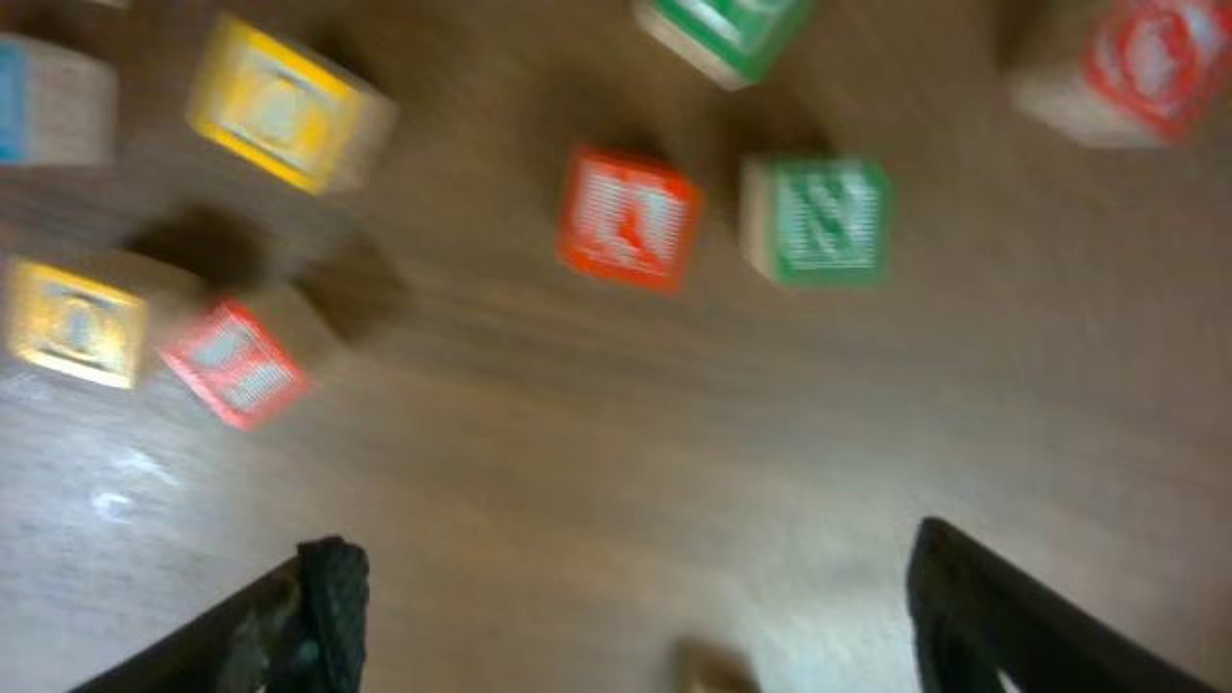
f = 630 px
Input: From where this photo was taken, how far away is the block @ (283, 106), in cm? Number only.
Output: 15.7
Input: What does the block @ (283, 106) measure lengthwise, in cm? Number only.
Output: 5.5
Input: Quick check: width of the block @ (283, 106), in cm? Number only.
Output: 3.1
